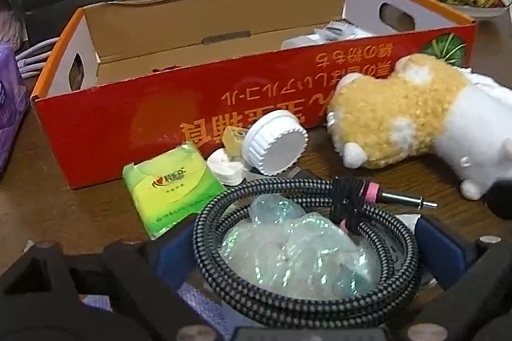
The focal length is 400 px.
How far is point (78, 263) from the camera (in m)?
0.082
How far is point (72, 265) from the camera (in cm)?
8.1
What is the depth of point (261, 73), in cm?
24.5
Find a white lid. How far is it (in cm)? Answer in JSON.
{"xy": [275, 142], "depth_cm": 23.1}
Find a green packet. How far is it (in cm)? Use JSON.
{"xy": [169, 187], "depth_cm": 21.3}
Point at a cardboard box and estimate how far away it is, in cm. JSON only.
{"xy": [142, 77], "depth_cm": 21.2}
